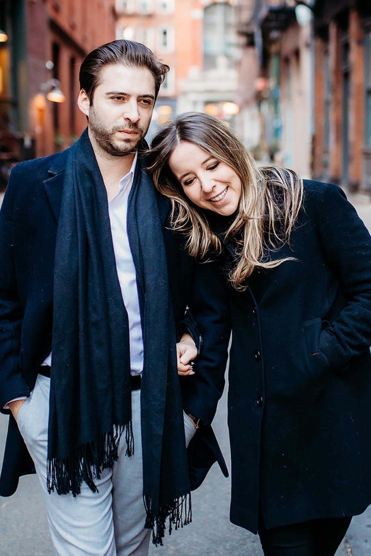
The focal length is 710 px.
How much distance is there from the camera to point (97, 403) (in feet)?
6.96

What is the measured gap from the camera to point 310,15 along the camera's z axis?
22296mm

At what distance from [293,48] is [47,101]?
8965 mm

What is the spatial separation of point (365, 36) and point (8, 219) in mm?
17031

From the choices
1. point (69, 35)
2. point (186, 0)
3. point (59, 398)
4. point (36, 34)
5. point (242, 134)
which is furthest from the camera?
point (186, 0)

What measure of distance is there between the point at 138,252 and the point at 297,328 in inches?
20.8

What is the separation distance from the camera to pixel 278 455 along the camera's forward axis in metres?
2.17

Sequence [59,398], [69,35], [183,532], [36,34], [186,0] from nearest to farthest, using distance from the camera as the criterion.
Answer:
[59,398]
[183,532]
[36,34]
[69,35]
[186,0]

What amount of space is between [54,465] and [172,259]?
703mm

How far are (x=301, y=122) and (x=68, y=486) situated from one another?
23582 millimetres

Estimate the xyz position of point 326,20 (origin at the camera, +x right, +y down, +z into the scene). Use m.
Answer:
(4.07, -7.43, 20.20)

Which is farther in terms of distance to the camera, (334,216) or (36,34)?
(36,34)

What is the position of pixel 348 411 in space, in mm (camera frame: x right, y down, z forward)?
(494, 405, 2170)

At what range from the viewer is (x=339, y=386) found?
2160 millimetres

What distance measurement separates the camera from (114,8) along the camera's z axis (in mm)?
45778

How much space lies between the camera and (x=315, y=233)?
217cm

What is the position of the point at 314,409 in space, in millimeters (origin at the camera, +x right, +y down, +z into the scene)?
(386, 392, 2141)

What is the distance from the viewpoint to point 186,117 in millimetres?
2243

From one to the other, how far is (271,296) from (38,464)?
35.0 inches

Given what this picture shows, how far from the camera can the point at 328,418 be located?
215 cm

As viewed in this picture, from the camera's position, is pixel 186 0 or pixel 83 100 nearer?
pixel 83 100

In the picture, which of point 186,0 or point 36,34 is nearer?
point 36,34

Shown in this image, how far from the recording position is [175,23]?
52.9 metres
